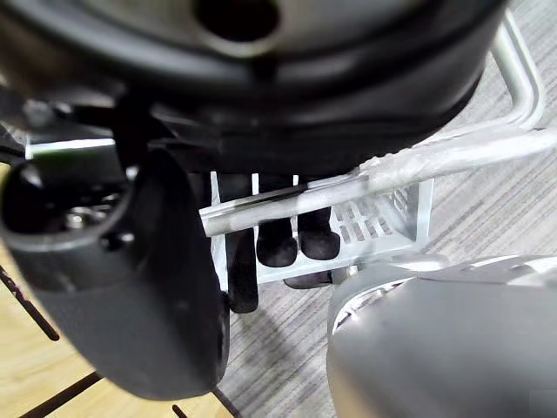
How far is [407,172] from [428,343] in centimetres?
7.4

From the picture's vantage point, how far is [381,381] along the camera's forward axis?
0.364ft

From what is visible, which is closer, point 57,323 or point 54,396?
point 57,323

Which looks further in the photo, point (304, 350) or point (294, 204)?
point (304, 350)

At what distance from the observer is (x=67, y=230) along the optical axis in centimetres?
4.4

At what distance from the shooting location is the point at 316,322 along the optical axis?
64.5cm

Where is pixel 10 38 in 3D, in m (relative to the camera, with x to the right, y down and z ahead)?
(-0.038, -0.024, 0.035)

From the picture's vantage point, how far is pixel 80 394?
0.314 m

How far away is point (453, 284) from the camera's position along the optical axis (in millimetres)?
127

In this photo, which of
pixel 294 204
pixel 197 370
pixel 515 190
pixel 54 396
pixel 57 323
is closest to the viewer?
pixel 57 323

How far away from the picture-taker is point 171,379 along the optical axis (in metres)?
0.067

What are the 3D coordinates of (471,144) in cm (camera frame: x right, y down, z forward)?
(7.0, -2.6, 9.8)

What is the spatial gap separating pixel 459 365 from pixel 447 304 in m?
0.029

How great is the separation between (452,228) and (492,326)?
2.012ft

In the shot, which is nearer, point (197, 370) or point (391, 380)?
point (197, 370)

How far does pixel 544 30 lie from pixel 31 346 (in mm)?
1090

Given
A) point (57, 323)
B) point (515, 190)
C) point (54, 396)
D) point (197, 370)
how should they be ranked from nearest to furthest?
1. point (57, 323)
2. point (197, 370)
3. point (54, 396)
4. point (515, 190)

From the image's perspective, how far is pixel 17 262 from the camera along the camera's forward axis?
0.040m

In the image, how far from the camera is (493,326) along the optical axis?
0.101 m

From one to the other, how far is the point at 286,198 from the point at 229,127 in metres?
0.052

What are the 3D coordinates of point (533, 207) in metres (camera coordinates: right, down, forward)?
(0.569, -0.011, 0.592)

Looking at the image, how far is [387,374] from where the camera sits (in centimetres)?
11.2
